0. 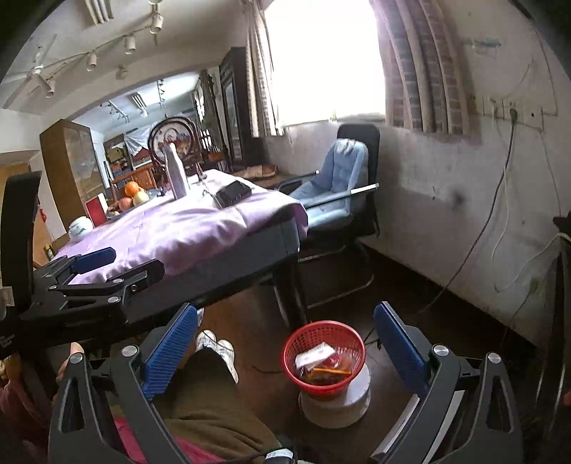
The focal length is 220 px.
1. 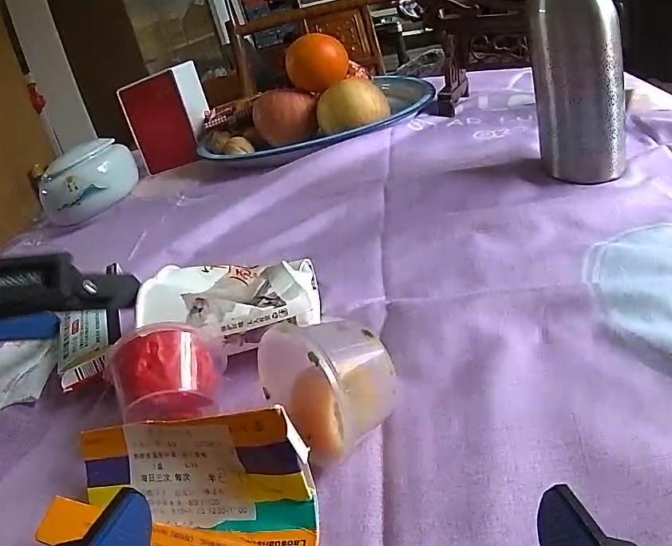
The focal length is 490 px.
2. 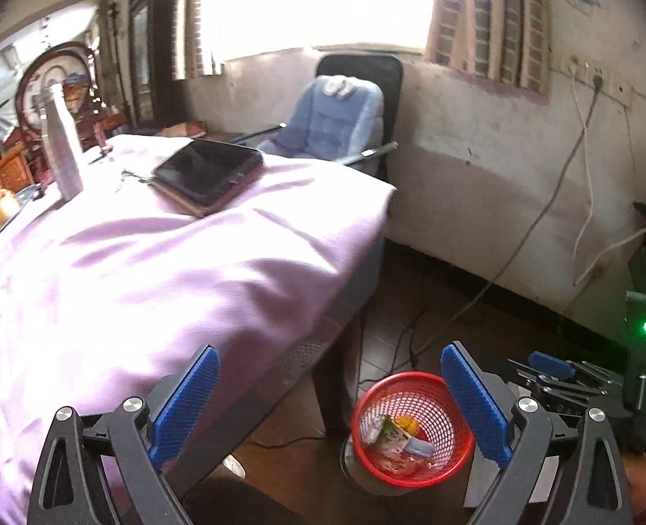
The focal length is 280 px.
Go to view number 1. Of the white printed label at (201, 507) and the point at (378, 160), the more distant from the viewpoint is the point at (378, 160).
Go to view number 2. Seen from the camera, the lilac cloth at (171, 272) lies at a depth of 16 cm.
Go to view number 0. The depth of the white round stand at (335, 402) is 50 cm.
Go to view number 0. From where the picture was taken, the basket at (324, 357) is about 51 cm away.
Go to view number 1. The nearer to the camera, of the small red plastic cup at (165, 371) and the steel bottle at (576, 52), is the small red plastic cup.
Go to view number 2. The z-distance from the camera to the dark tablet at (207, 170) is 26 cm.
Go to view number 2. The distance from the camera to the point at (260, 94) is 116 cm.
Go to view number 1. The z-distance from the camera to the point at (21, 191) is 213 cm.
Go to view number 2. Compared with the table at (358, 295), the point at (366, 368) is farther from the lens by 65 cm.
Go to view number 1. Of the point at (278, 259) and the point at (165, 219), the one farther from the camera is the point at (165, 219).
